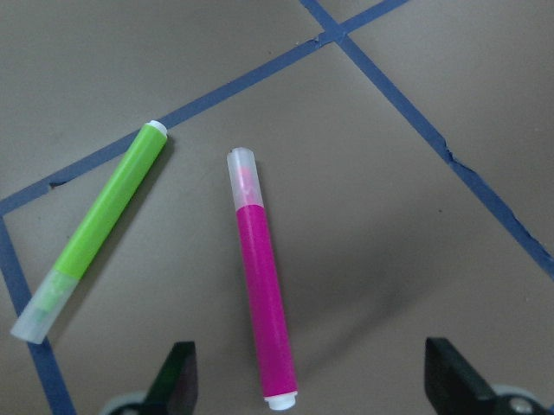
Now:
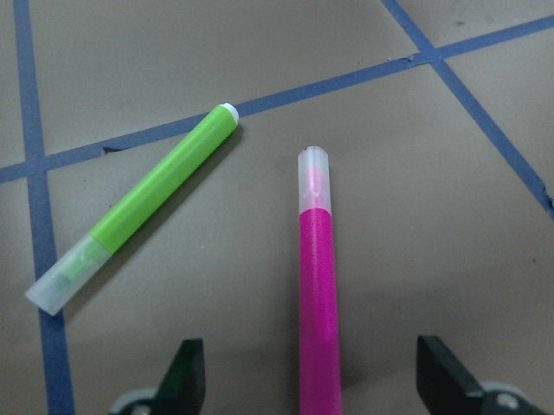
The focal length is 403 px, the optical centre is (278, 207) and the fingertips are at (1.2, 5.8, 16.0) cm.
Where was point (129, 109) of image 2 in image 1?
[65, 140]
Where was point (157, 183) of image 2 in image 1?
[104, 209]
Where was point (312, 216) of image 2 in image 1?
[246, 213]
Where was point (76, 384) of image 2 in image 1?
[73, 395]
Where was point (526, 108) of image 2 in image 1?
[424, 69]
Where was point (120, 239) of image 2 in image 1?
[82, 266]
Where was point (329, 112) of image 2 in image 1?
[249, 108]
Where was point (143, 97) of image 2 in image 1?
[75, 125]
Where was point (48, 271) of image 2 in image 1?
[26, 308]
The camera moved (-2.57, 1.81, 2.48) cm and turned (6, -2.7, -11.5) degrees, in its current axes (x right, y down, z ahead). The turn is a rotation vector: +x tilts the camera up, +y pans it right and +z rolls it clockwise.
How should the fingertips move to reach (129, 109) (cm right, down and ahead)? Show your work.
Match in image 1: (65, 140)
Lens distortion: small
Without the rotation = (65, 140) rotated by (-6, 2.7, 11.5) degrees = (105, 146)
Parallax in y = 146 - 109 = 37 px
Pixels from centre = 146 - 207 = -61 px
Depth = (focal length × move down - pixels from centre × move ahead) / parallax = (403 × 1.81 - (-61) × 2.48) / 37 = (729.43 - (-151.28)) / 37 = 880.71 / 37 = 23.8 cm
Right of the camera = (x - centre x) × depth / focal length = (129 - 278) × 23.8 / 403 = -8.8 cm
Down from the camera = (y - centre y) × depth / focal length = (109 - 207) × 23.8 / 403 = -5.8 cm
Offset = (right, down, depth) - fingertips = (-8.8, -5.8, 23.8) - (1.2, 5.8, 16.0) = (-10.0, -11.6, 7.8) cm
Would closing now pinch that exact spot? no
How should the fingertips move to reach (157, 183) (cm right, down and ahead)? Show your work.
Match in image 1: (104, 209)
Lens distortion: small
Without the rotation = (104, 209) rotated by (-6, 2.7, 11.5) degrees = (125, 218)
Parallax in y = 218 - 183 = 35 px
Pixels from centre = 218 - 207 = 11 px
Depth = (focal length × move down - pixels from centre × move ahead) / parallax = (403 × 1.81 - 11 × 2.48) / 35 = (729.43 - 27.28) / 35 = 702.15 / 35 = 20.1 cm
Right of the camera = (x - centre x) × depth / focal length = (157 - 278) × 20.1 / 403 = -6.0 cm
Down from the camera = (y - centre y) × depth / focal length = (183 - 207) × 20.1 / 403 = -1.2 cm
Offset = (right, down, depth) - fingertips = (-6.0, -1.2, 20.1) - (1.2, 5.8, 16.0) = (-7.2, -7.0, 4.1) cm
Would closing now pinch that exact spot? no
